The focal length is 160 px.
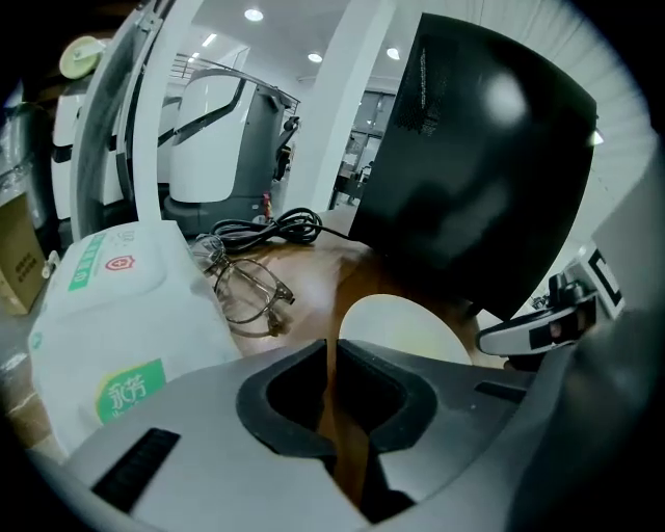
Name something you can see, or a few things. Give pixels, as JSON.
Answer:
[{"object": "black cable", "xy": [264, 229]}]

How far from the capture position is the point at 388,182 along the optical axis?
0.976ft

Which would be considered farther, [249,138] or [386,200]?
[249,138]

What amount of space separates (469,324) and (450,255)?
165mm

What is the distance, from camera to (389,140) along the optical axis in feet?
0.861

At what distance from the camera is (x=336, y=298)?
0.236 meters

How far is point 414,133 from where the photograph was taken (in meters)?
0.235

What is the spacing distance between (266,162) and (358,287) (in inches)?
59.04

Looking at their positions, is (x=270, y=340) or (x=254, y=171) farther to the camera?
(x=254, y=171)

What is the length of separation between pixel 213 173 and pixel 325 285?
132.4 cm

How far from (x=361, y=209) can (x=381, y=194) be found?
0.057 metres

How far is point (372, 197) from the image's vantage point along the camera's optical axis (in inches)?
12.78

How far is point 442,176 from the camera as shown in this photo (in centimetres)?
24.6

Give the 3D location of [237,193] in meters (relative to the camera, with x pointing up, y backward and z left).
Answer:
(0.597, -1.148, 0.814)

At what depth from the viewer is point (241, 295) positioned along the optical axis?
17.6cm

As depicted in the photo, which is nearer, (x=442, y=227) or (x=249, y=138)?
(x=442, y=227)

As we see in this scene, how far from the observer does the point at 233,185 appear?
3.573ft

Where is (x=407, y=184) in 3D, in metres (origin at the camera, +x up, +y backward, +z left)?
(0.162, -0.283, -0.150)
